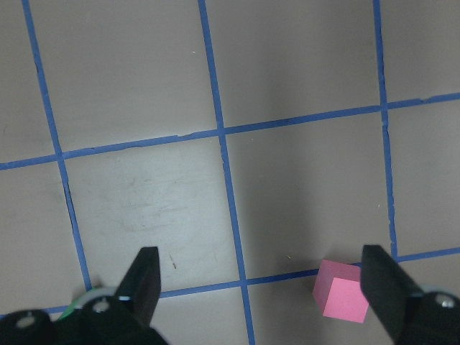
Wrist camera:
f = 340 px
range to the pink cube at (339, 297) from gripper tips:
0.365 m.
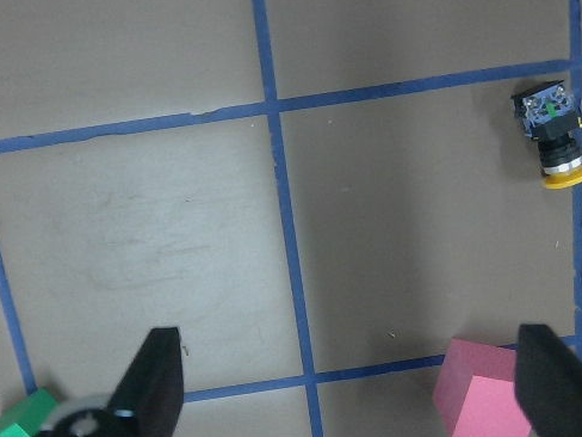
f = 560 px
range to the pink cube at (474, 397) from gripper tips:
0.317 m.
